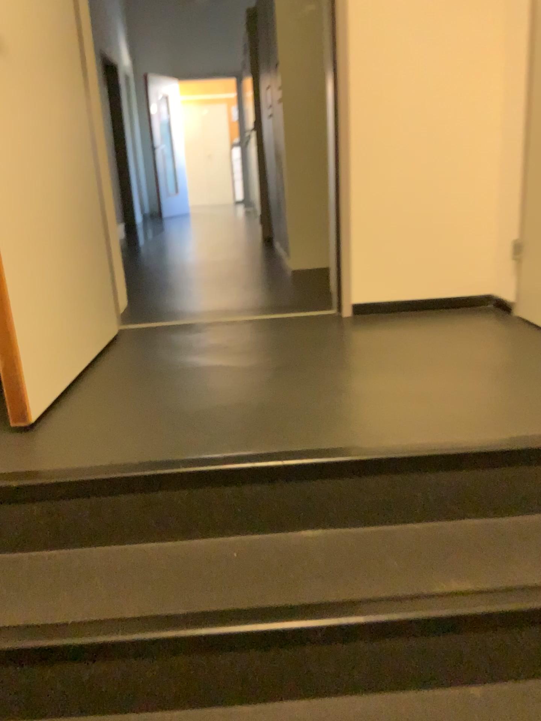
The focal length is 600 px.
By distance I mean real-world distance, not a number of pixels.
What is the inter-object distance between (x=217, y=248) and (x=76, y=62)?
2665 mm

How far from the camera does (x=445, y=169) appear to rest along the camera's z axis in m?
2.29

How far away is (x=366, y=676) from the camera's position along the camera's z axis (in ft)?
3.53

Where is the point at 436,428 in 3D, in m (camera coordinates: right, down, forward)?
(0.38, 0.17, 1.36)

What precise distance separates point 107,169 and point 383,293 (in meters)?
1.26

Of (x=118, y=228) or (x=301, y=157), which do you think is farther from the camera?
(x=301, y=157)

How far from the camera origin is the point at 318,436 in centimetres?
135

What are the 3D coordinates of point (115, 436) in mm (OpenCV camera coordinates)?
(-362, 198, 1422)

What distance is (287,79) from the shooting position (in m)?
3.43

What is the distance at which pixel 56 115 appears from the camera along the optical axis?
67.9 inches

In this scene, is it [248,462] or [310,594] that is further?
[248,462]

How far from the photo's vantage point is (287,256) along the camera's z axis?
12.9ft

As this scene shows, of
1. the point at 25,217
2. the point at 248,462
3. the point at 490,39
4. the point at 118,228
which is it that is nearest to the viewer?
the point at 248,462

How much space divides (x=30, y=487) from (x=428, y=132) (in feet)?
6.02

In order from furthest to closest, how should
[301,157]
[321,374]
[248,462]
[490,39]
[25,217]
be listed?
[301,157]
[490,39]
[321,374]
[25,217]
[248,462]

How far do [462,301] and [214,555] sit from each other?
5.44 feet

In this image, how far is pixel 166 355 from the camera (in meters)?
2.03

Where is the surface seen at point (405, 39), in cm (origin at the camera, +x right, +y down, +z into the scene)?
(48, -111, 215)

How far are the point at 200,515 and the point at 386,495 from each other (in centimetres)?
40

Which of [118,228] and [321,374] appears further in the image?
[118,228]

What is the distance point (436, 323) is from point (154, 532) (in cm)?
136

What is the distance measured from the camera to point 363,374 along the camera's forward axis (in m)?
1.73

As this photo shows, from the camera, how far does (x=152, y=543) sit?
1.28 meters
